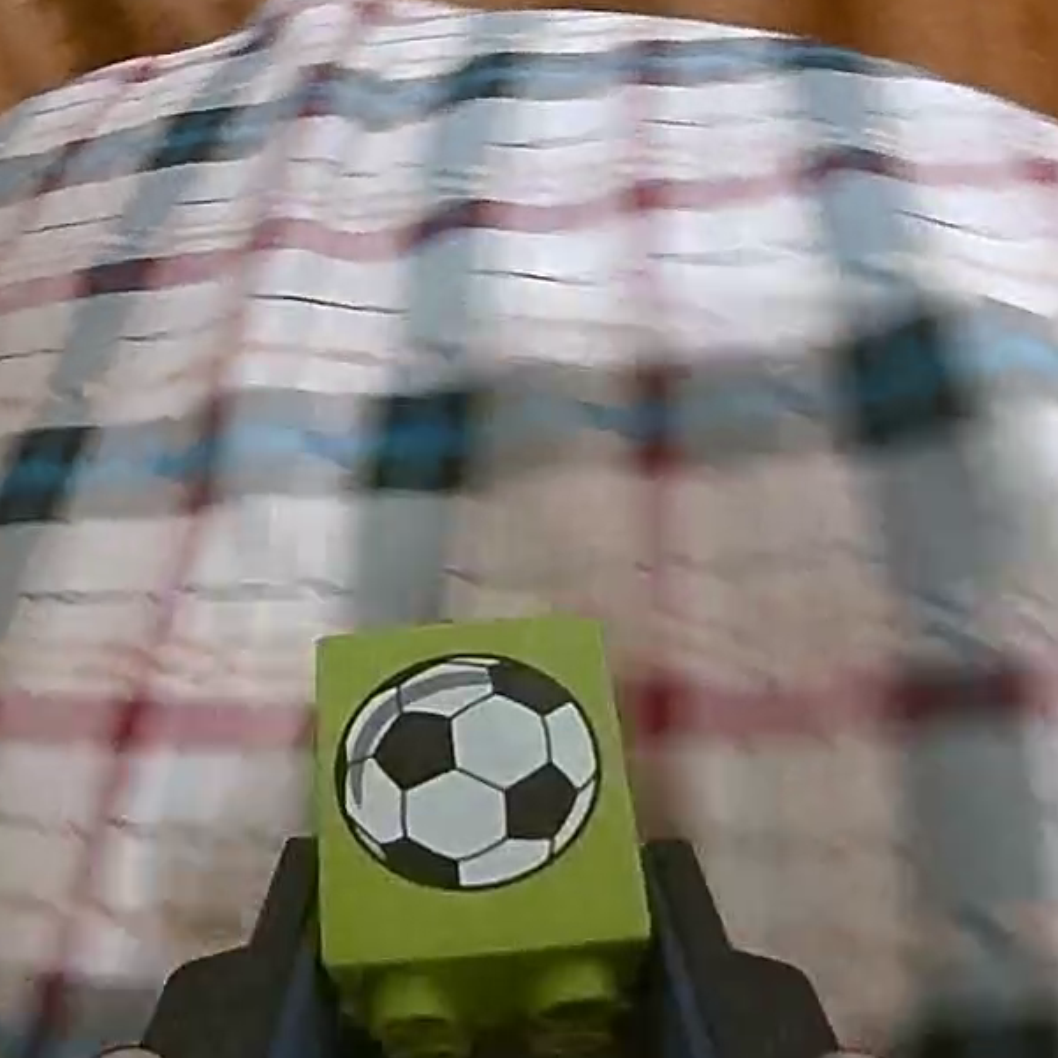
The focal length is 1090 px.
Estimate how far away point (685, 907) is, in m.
0.10
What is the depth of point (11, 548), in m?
0.19
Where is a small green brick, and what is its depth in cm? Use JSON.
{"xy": [481, 852], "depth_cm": 10.4}
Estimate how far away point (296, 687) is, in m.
0.16
